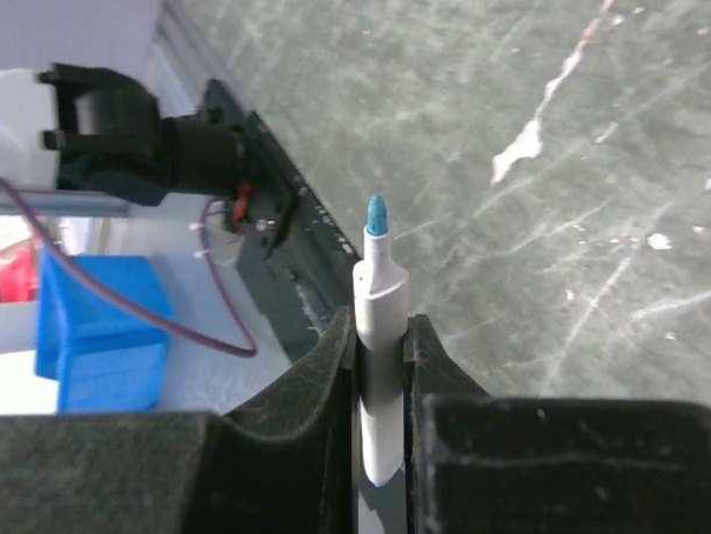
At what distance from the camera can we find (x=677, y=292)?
0.189m

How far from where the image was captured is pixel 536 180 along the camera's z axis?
239 millimetres

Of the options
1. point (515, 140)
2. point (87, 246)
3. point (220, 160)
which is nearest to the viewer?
point (515, 140)

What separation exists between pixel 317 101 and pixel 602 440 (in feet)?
1.251

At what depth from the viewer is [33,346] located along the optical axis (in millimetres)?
747

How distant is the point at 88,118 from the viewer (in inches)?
14.36

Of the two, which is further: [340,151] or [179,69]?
[179,69]

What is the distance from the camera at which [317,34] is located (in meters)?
0.383

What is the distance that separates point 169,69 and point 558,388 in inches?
22.60

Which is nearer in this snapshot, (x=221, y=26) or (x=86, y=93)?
(x=86, y=93)

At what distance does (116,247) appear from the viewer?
0.803 m

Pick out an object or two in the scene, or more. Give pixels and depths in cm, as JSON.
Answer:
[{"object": "uncapped pen", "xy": [379, 289], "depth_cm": 11.1}]

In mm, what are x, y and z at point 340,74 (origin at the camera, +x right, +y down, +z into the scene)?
(-10, -136, 361)

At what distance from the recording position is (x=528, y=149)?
0.792 ft

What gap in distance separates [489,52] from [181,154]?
10.17 inches

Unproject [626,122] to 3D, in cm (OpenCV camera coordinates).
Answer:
(11.5, -6.1, 20.3)

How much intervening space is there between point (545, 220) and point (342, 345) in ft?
0.512

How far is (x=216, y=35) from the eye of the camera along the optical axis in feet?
1.709
